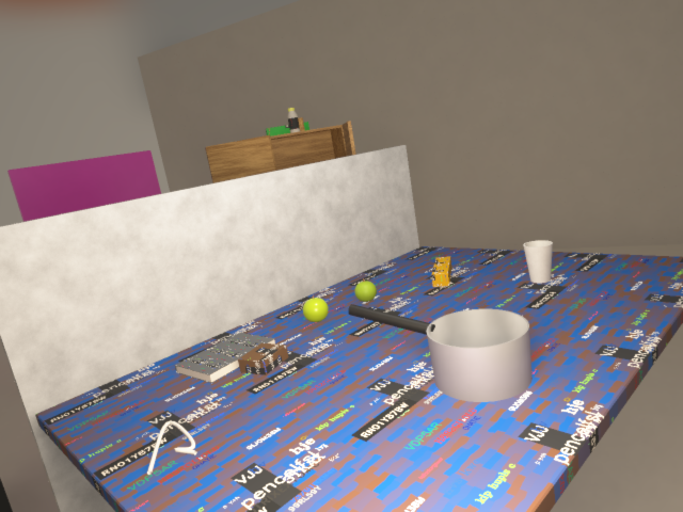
**Question:** Determine whether pixel [490, 384] or the cup at [539, 260] is closer to the camera.
**Answer:** Pixel [490, 384].

**Question:** Determine whether the book at [220, 357] or the box at [442, 272] is closer to the camera.
**Answer:** The book.

**Question:** Determine whether pixel [252, 378] or pixel [455, 349] is closer to the camera.
**Answer:** Pixel [455, 349].

**Question:** Determine whether pixel [541, 506] or pixel [257, 345] is closer to the camera.
**Answer:** Pixel [541, 506].

**Question:** Determine whether pixel [469, 449] or pixel [247, 347] is closer to the camera.
**Answer:** Pixel [469, 449].

**Question:** The book at [220, 357] from the cup at [539, 260], distance? [mm]
**Answer:** 819 mm.

